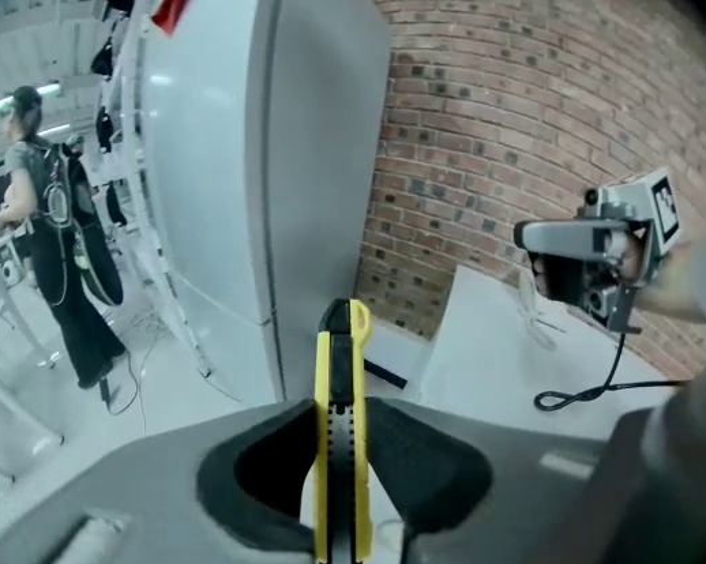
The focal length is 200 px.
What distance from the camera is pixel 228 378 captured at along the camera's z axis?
0.780 m

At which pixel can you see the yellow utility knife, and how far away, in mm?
(342, 462), 84 mm

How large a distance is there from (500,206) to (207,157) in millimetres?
796

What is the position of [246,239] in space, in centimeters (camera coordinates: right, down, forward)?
(-17.6, -7.4, 31.4)

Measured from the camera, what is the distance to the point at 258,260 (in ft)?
1.130

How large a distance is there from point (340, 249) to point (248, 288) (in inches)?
13.81

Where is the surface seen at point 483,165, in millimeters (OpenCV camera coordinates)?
(422, -383, 570)

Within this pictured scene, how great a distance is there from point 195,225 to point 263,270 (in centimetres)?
20.3

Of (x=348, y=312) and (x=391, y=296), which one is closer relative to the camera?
(x=348, y=312)

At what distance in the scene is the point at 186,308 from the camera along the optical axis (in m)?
0.646

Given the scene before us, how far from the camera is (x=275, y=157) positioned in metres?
0.303

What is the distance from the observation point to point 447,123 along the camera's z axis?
564 millimetres

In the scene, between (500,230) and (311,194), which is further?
(500,230)

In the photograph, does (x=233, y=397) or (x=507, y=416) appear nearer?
(x=507, y=416)

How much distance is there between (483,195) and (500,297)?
0.339 metres

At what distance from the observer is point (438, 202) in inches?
27.09

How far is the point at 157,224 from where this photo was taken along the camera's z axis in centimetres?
48.3

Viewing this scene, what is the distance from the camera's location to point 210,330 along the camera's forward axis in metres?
0.591
